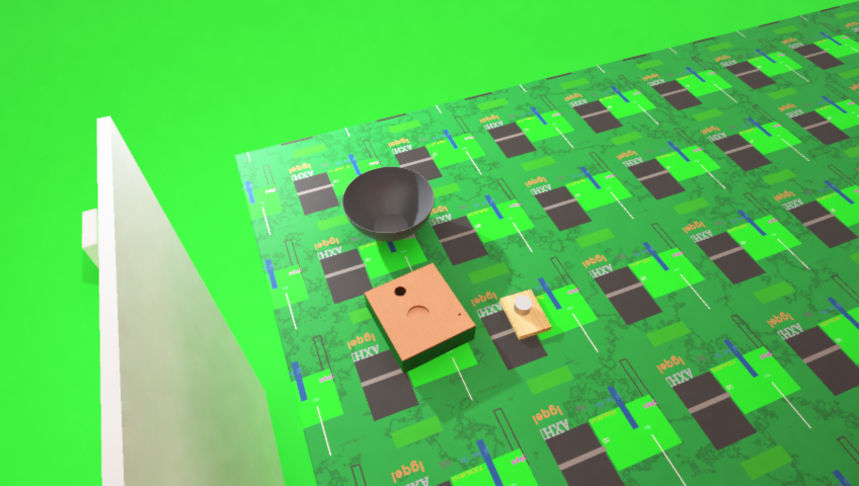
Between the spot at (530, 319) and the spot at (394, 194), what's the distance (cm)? ~31.4 centimetres.
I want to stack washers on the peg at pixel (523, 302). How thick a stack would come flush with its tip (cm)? ~1.5 centimetres.
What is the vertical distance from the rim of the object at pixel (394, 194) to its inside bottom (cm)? ~6.9 centimetres.
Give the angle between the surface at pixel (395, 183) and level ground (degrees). ~61°.
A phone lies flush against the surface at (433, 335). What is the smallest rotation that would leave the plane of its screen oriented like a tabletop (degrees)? ~0°.
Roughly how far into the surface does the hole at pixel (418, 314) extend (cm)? ~0.4 centimetres.
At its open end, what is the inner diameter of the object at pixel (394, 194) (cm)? ~14.3 centimetres.
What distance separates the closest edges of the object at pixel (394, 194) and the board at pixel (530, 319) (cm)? ~16.4 centimetres.
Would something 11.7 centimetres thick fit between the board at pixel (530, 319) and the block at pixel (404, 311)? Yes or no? No.
